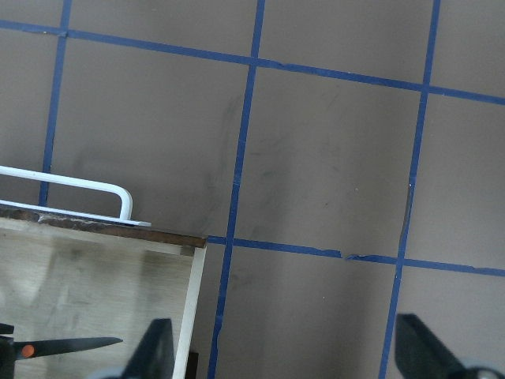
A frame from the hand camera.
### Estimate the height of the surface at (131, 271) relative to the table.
4.2 inches

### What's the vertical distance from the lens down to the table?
19.1 inches

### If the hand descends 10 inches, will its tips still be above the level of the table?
yes

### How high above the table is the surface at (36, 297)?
4.5 inches

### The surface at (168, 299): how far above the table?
4.3 inches

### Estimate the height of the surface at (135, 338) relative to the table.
4.6 inches

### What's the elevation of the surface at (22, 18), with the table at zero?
0.0 inches

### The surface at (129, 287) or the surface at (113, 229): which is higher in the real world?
the surface at (113, 229)

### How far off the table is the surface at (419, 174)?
0.0 inches

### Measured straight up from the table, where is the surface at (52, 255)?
4.2 inches

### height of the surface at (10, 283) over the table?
4.4 inches

